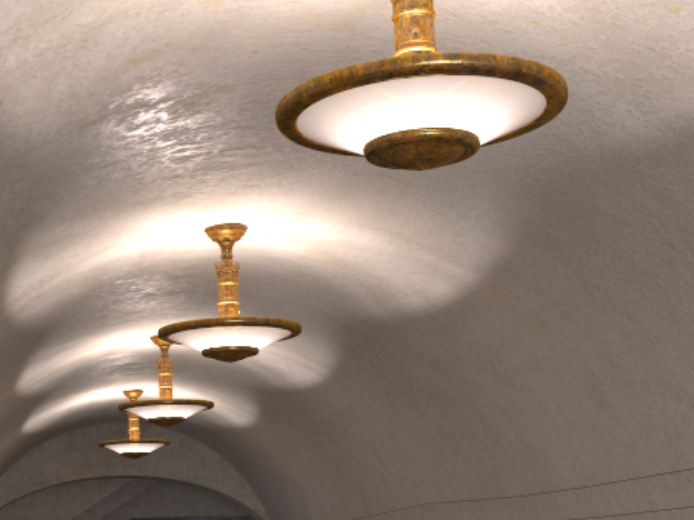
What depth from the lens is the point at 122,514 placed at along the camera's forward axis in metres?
25.4

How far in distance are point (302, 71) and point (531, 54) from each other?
1074 mm

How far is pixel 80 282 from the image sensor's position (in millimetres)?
10156

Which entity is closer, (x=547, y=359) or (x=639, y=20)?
(x=639, y=20)

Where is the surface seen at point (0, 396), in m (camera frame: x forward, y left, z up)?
(13.40, 3.47, -1.36)

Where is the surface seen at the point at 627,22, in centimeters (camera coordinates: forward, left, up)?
(581, -112, 96)

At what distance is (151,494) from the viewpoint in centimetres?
2563

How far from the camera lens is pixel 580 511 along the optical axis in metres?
10.6

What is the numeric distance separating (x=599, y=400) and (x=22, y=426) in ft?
34.4

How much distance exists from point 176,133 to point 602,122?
213 centimetres

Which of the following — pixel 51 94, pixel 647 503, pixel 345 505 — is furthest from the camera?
pixel 345 505

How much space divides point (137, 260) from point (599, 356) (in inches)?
135

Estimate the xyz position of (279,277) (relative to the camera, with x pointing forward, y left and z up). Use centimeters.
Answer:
(1121, 56, -15)

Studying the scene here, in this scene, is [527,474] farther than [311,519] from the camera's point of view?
No

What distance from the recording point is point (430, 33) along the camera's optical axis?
4.91 meters

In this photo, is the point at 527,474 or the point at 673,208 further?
the point at 527,474

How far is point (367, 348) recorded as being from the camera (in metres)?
12.5

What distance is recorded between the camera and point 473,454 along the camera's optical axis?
12350mm

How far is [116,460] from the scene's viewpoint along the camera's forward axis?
23.2 m

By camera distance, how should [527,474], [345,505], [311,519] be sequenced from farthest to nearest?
[311,519], [345,505], [527,474]

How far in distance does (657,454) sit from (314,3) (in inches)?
180

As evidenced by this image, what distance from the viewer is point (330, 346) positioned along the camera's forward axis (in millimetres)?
13090

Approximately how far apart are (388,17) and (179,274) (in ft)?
17.8
